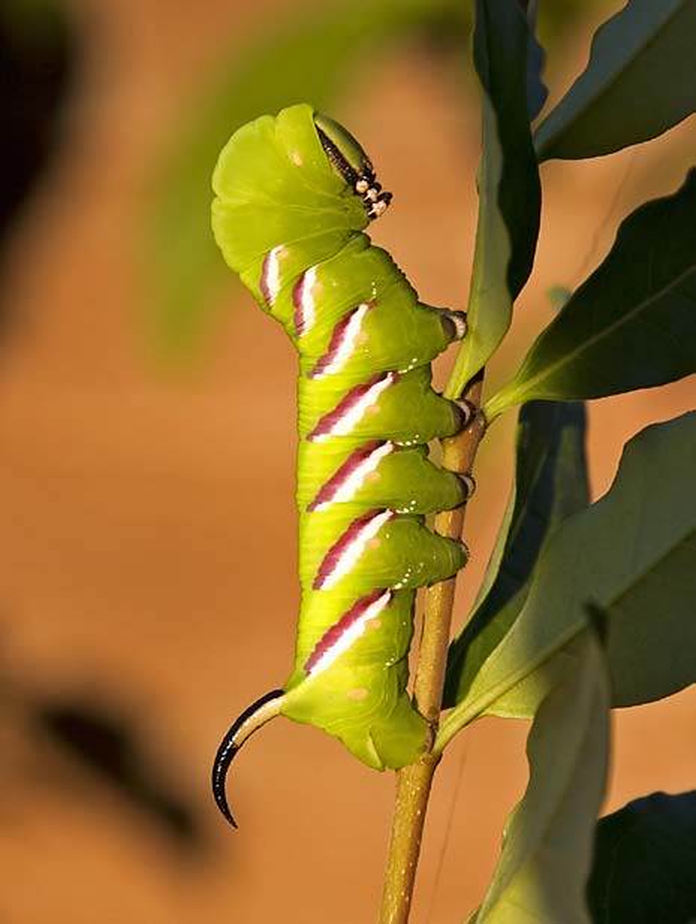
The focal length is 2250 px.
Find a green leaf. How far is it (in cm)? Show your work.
Position in the image: (523, 530)
Opposite edges: (448, 706), (574, 404)
Span in the image = √((574 - 448)² + (706 - 404)²) = 327 px
Real span ≈ 3.4 cm
Distance from the camera = focal length · real span / span in the image = 2250 · 3.4 / 327 = 23.4 cm
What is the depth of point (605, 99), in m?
0.196
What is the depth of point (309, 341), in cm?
24.1
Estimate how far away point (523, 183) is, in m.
0.186
